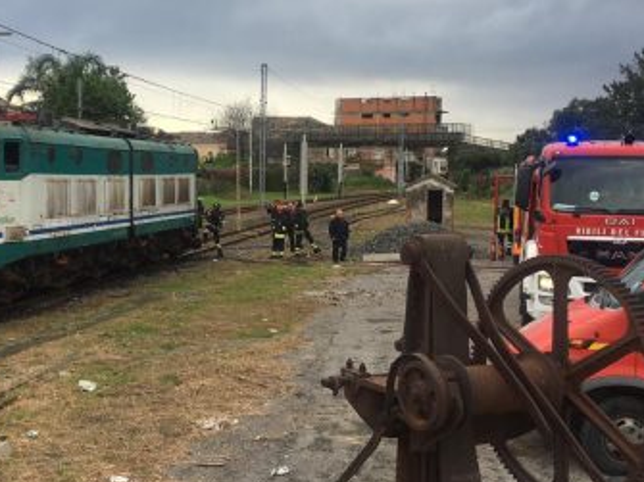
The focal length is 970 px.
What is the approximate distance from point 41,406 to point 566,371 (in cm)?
578

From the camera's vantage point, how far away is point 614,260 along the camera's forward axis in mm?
11558

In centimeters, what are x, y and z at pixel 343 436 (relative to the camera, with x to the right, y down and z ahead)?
(17, 157, 776)

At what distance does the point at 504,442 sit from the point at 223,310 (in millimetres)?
11629

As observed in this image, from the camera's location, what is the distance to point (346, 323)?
14.1m

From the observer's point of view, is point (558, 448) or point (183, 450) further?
point (183, 450)

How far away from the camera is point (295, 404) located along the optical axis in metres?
8.88

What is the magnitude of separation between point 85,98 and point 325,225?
24886mm

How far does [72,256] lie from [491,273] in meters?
9.32

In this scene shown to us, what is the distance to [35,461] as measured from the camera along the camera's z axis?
678 cm

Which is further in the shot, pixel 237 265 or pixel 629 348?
pixel 237 265

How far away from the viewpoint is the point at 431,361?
11.9 feet

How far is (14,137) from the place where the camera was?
1487cm

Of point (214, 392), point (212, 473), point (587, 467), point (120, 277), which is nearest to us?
point (587, 467)

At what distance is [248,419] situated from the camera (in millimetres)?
8257

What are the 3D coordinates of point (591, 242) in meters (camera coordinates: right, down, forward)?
(3.09, 0.03, 11.57)

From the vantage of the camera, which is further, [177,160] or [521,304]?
[177,160]

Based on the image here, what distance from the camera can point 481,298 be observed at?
378 cm

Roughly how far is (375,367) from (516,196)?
346 centimetres

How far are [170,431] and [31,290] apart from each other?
10037 millimetres

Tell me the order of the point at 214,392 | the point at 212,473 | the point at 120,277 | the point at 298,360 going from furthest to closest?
the point at 120,277, the point at 298,360, the point at 214,392, the point at 212,473

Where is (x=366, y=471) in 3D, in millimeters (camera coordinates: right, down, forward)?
(306, 1617, 6817)

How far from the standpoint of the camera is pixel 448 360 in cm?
370
